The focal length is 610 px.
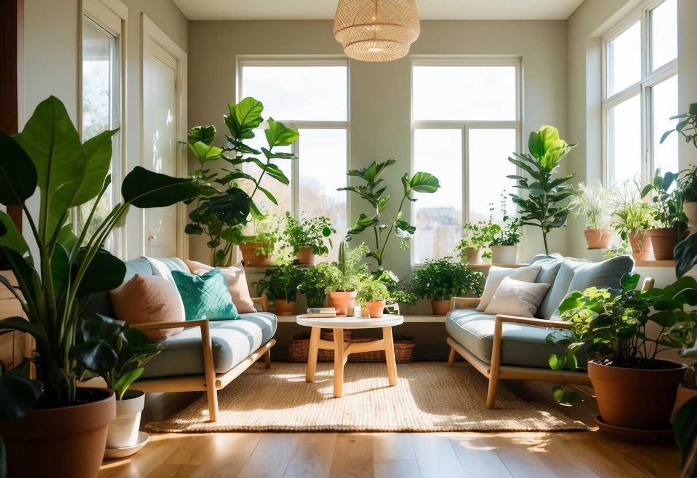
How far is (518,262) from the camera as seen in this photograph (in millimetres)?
5754

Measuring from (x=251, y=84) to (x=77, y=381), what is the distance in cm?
423

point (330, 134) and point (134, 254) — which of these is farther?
point (330, 134)

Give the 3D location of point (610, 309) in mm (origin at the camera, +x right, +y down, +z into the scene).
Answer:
(1288, 349, 2975)

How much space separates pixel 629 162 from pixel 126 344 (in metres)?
4.19

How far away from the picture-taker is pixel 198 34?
5.93 meters

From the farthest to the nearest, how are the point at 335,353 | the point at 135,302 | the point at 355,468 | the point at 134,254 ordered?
the point at 134,254 > the point at 335,353 > the point at 135,302 > the point at 355,468

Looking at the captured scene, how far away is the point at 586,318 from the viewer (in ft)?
9.94

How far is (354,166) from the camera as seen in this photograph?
19.2ft

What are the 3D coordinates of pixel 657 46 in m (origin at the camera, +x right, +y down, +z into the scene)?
(2.32, -1.44, 4.55)

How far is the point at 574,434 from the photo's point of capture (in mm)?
3035

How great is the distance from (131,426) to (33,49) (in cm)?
211

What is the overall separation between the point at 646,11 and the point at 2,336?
481 cm

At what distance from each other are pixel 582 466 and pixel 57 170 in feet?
7.76

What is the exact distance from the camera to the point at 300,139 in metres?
6.01

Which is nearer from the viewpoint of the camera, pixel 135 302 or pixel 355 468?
pixel 355 468

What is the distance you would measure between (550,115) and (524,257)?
4.61 ft

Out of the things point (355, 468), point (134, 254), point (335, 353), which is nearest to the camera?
point (355, 468)

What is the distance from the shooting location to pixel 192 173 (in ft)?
18.4

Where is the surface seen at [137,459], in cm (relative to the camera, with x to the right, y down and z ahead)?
(-94, 97, 268)

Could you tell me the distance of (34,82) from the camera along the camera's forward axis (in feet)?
10.9

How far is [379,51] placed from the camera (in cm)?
432

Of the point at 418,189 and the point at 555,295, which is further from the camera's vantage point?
the point at 418,189
